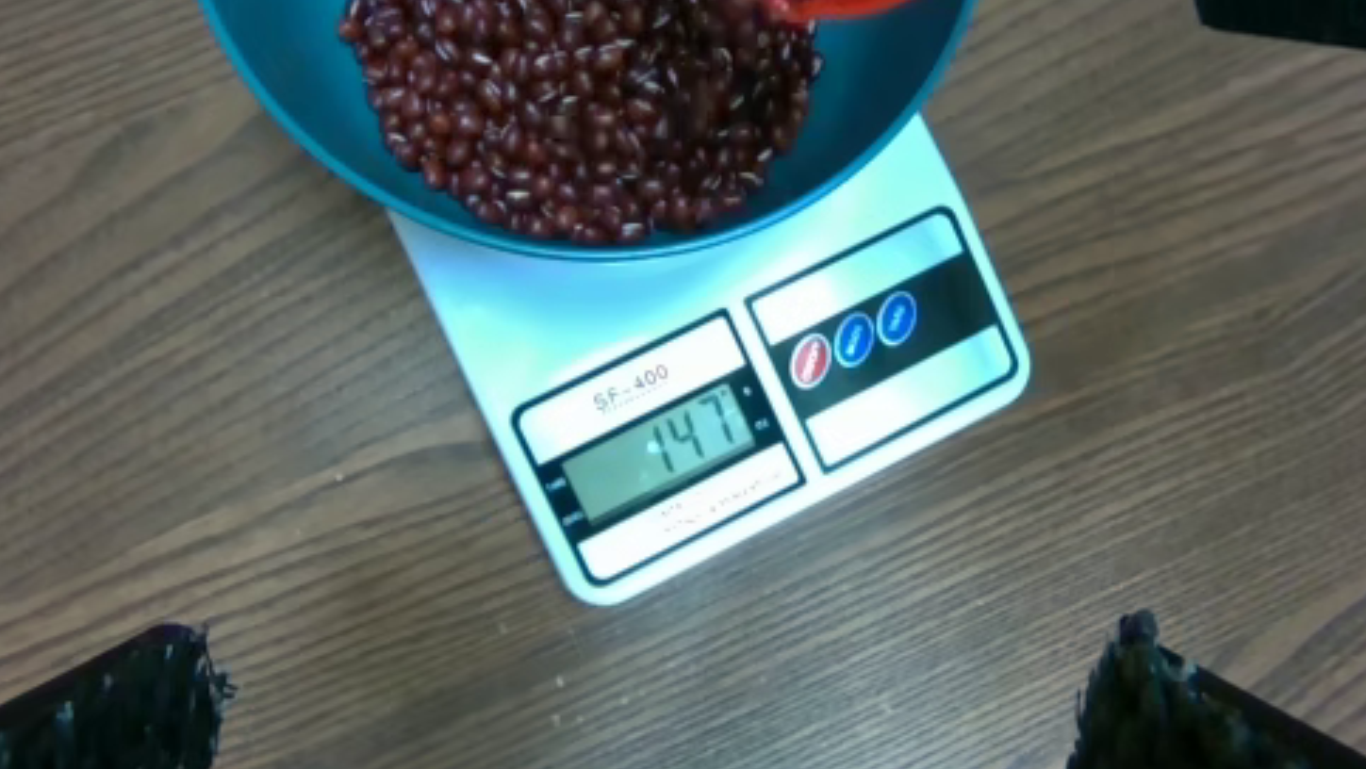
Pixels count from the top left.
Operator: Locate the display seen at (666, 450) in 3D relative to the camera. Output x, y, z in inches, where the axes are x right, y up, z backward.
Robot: (0.0, -1.0, -10.3)
